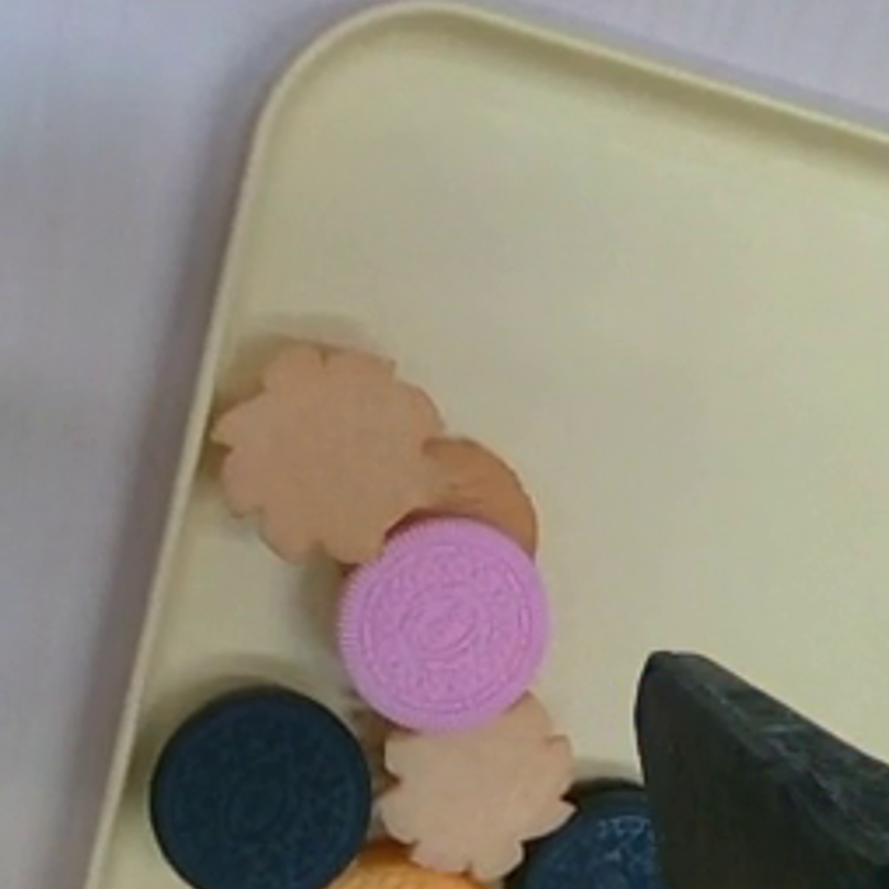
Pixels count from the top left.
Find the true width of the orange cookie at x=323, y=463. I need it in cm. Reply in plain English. The orange cookie at x=323, y=463 has a width of 3.9 centimetres.
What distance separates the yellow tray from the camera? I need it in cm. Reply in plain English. The camera sees the yellow tray at a depth of 30.6 centimetres.
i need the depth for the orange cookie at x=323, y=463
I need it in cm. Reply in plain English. The depth at the orange cookie at x=323, y=463 is 27.1 centimetres.
